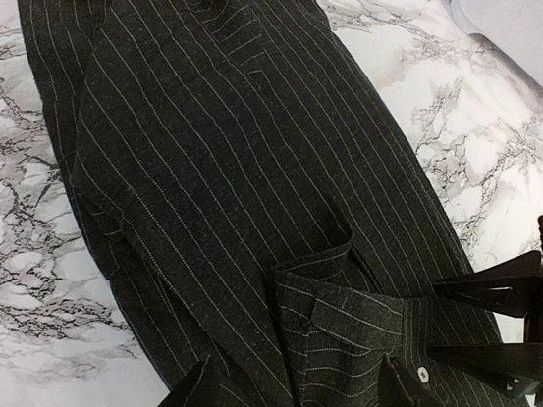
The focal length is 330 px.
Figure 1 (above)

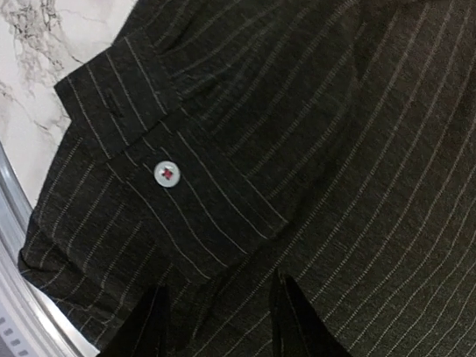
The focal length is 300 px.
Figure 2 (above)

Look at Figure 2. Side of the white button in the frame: left.
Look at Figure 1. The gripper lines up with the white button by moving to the right.
